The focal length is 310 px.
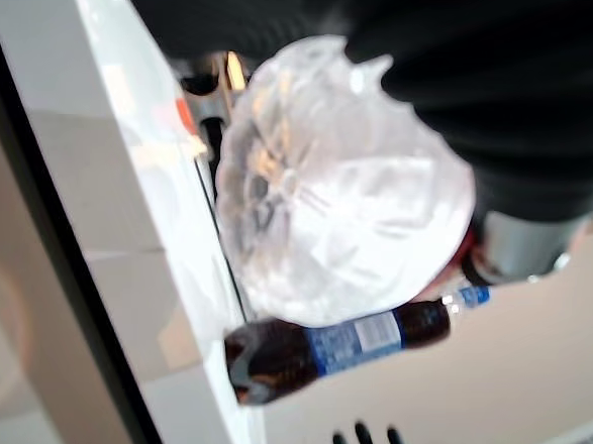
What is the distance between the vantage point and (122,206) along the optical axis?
0.160 m

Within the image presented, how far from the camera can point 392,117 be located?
0.308 ft

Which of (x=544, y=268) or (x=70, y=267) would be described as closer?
(x=544, y=268)

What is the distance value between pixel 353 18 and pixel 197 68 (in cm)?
7.0

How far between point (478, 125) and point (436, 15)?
0.072ft

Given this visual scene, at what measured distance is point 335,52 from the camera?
0.099m

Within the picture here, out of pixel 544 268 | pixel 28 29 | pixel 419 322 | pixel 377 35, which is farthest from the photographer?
pixel 419 322

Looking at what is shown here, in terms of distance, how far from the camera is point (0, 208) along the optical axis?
0.491ft

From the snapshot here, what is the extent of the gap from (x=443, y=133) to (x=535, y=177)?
22 millimetres

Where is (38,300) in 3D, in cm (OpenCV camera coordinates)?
(-13.2, 4.0, 16.3)

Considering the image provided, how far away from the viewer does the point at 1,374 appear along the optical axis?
0.161 metres

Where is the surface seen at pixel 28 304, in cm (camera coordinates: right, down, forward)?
(-13.6, 4.2, 16.2)

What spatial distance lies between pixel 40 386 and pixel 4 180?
112 millimetres

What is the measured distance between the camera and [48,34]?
13.9 cm

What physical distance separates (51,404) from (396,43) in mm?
236

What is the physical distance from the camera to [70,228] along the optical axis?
16.1 cm

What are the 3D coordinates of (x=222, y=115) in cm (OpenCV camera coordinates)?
(-4.4, -6.4, 19.7)

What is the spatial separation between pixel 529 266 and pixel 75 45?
194 mm

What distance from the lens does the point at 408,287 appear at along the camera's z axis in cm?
10.3

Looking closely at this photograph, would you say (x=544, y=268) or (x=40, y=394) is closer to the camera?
(x=544, y=268)

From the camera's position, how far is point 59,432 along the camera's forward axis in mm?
178

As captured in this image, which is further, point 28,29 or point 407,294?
point 28,29

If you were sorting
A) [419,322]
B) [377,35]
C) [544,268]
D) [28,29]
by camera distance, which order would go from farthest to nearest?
[419,322]
[28,29]
[544,268]
[377,35]
